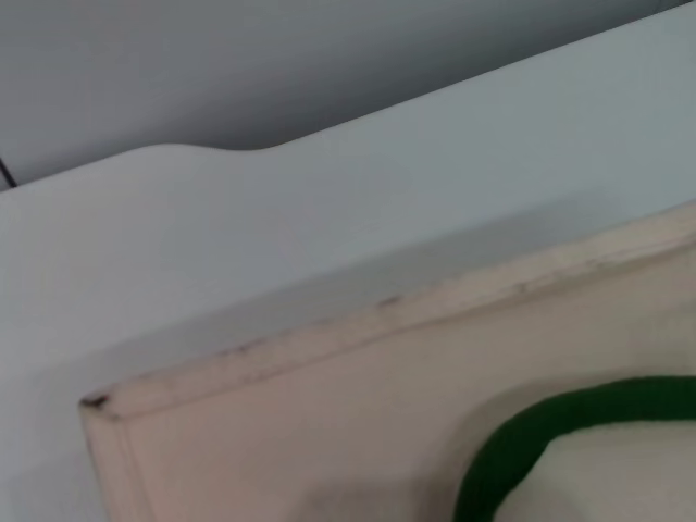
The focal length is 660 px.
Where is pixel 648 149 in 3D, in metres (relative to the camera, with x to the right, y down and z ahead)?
(0.146, -0.054, 0.317)

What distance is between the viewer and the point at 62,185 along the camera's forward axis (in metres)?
0.294

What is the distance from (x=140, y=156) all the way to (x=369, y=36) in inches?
4.81

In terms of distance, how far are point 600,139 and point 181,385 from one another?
0.224m

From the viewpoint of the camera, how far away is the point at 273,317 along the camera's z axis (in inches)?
10.75

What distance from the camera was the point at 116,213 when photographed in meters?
0.290

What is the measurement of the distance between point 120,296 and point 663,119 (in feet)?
0.879

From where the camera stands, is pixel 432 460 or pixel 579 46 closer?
pixel 432 460

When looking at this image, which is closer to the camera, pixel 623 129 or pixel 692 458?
pixel 692 458

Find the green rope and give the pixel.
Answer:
(544, 436)

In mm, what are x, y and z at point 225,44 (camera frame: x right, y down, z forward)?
(-49, -94, 284)

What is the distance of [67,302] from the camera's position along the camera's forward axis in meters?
0.274

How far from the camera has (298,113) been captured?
0.344 meters

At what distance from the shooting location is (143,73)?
0.277 meters

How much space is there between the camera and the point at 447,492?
0.776 ft

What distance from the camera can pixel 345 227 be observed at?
0.291 m

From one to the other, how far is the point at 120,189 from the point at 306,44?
107mm
